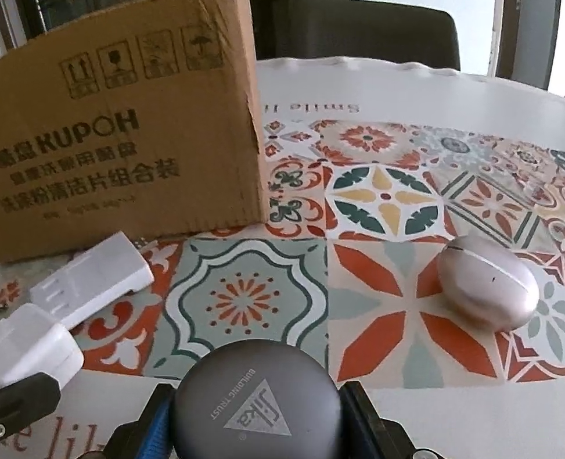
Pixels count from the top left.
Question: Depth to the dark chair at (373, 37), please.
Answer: 702 mm

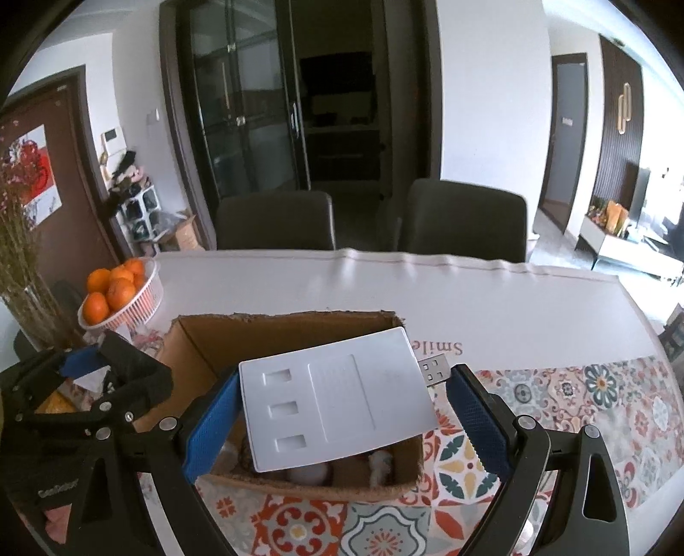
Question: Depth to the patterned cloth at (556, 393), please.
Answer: 278 mm

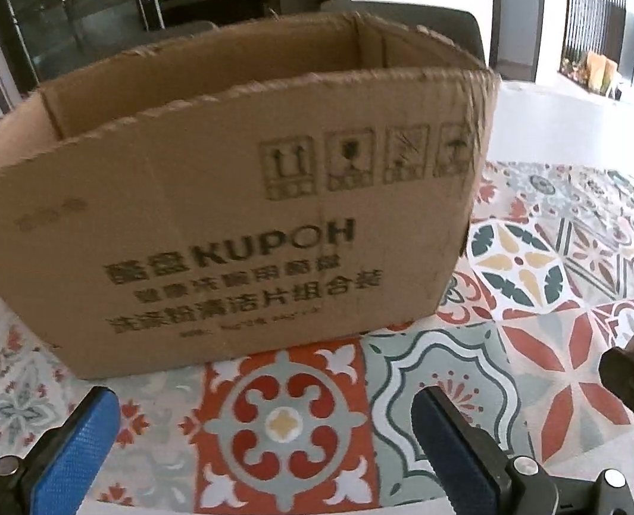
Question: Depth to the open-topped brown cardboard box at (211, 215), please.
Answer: 125 mm

